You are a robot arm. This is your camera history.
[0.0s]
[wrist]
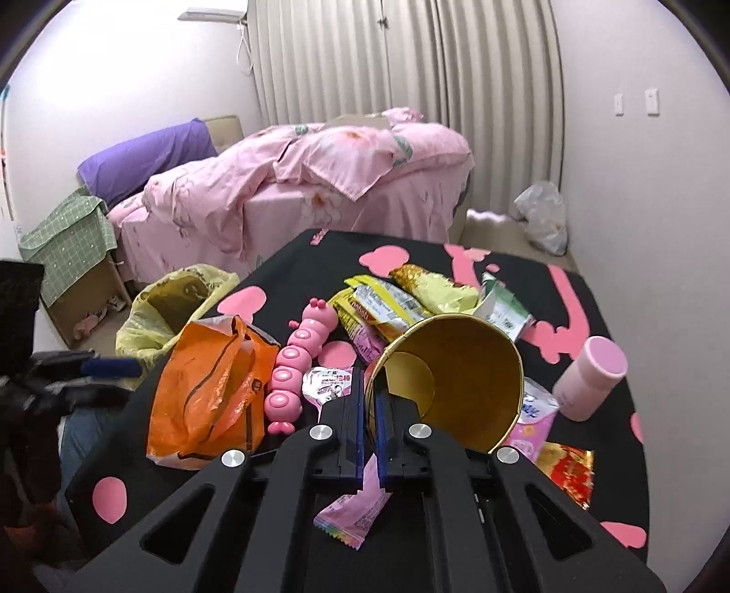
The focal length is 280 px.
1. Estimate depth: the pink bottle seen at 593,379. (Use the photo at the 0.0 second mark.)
around 17.0 centimetres
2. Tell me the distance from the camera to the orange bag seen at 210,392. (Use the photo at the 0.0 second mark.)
around 17.9 centimetres
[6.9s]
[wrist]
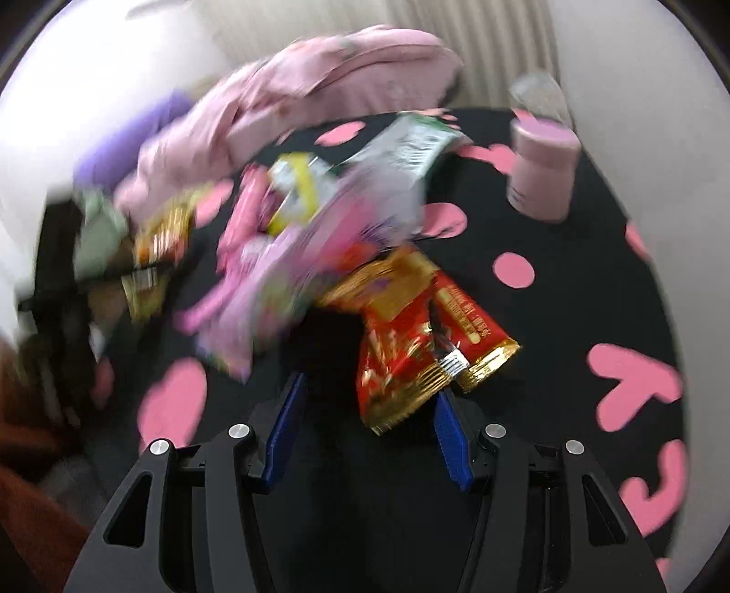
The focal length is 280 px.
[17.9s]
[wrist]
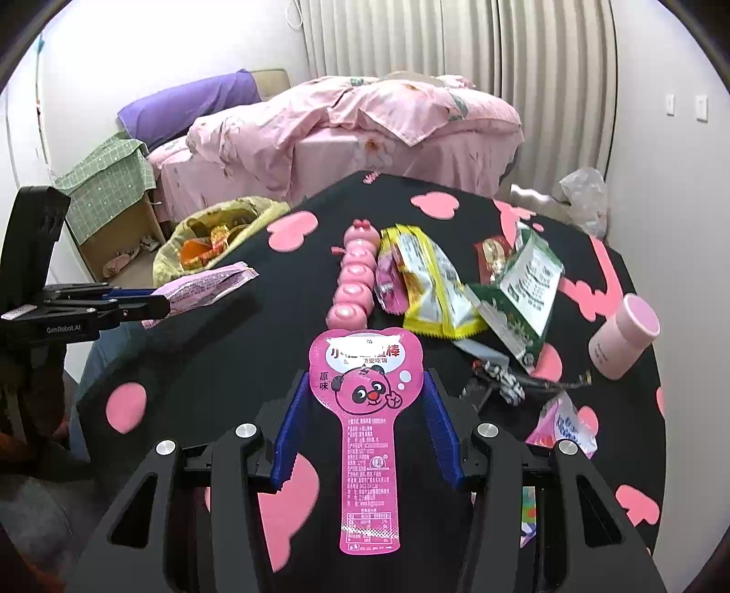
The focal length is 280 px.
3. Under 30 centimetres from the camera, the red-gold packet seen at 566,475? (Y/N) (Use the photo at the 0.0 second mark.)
Y
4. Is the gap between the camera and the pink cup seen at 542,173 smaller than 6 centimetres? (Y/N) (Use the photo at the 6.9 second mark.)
N
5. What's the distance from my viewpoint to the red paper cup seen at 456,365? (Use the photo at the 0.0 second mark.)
around 14.7 centimetres
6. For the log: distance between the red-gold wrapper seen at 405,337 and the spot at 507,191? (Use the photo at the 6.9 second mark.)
around 17.3 centimetres
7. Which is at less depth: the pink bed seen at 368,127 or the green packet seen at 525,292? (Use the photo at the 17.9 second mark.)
the green packet
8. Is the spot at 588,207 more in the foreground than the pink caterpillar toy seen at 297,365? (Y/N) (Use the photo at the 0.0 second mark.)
N
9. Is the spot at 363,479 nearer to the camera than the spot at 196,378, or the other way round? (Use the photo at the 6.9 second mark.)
the spot at 363,479
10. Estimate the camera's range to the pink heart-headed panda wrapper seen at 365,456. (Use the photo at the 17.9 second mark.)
around 9.0 centimetres
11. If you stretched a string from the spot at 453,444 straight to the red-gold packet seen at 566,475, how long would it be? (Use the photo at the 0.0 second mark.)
around 16.4 centimetres
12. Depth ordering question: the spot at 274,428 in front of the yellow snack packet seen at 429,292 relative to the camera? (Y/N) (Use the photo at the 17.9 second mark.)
Y
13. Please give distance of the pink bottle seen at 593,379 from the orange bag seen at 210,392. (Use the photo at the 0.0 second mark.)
around 30.2 centimetres
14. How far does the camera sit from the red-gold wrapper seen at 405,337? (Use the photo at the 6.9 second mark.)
around 11.3 centimetres
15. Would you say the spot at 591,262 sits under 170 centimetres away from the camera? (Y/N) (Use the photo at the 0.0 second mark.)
Y
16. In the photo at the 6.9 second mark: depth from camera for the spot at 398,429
around 11.8 centimetres
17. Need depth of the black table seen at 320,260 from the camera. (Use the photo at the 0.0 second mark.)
around 42.2 centimetres
